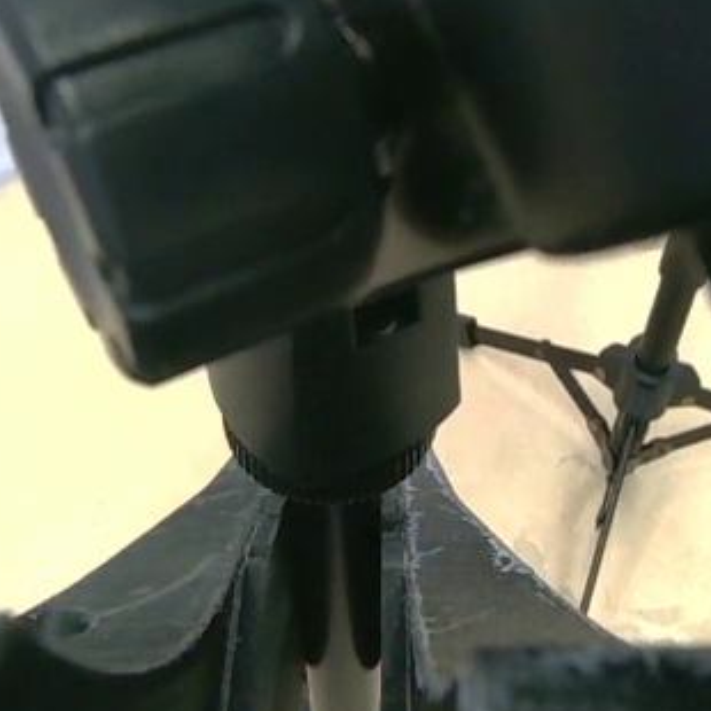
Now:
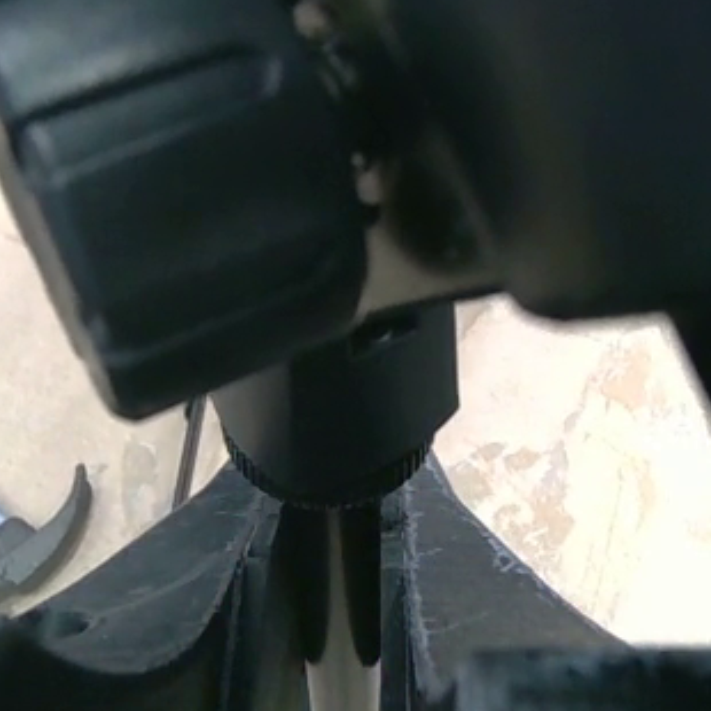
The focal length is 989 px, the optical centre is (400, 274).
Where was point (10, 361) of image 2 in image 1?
hidden
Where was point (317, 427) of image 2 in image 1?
on the gripper
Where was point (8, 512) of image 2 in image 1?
hidden
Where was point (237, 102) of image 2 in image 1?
moved
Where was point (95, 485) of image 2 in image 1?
hidden
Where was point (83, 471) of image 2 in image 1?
hidden
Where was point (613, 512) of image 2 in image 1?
out of view
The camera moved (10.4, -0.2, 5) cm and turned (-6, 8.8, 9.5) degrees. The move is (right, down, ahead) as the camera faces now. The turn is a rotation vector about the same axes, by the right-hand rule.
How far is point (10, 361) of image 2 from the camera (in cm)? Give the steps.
Same point in image 1: hidden, so can't triangulate
Estimated depth: about 40.4 cm
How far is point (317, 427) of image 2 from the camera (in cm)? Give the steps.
Same point in image 1: it moves with the camera, so can't triangulate
Estimated depth: about 9.1 cm
